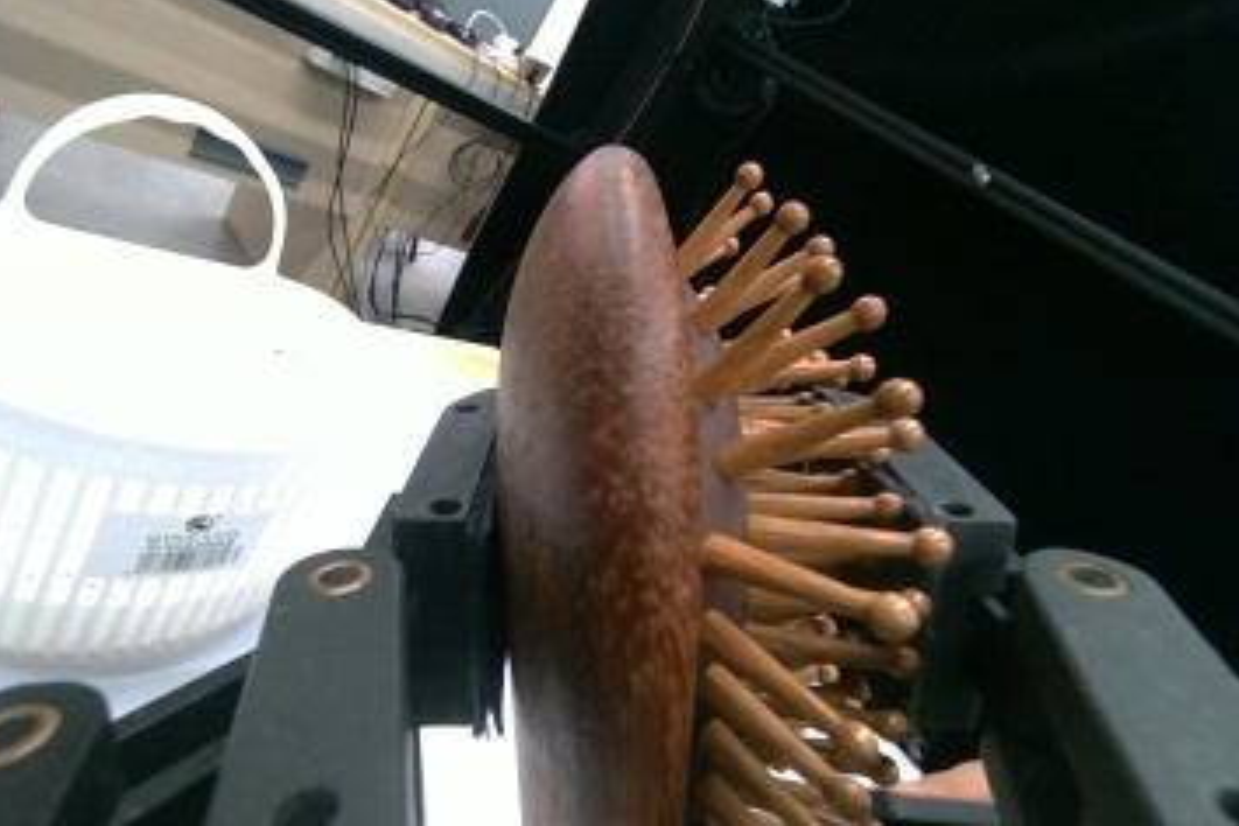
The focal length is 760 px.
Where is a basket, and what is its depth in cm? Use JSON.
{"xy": [138, 502], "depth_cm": 21.5}
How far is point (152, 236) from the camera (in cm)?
174.3
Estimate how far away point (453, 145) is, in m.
1.621
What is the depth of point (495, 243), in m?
1.496
